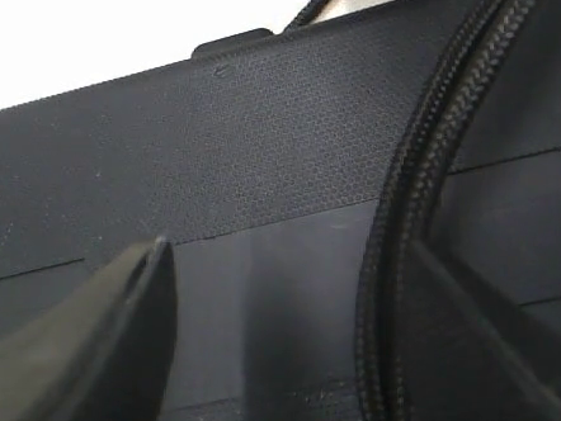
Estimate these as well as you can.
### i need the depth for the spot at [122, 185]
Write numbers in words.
Nineteen centimetres

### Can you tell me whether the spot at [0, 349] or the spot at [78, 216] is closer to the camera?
The spot at [0, 349]

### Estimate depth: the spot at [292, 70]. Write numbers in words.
Eighteen centimetres

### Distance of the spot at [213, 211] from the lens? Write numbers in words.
Eighteen centimetres

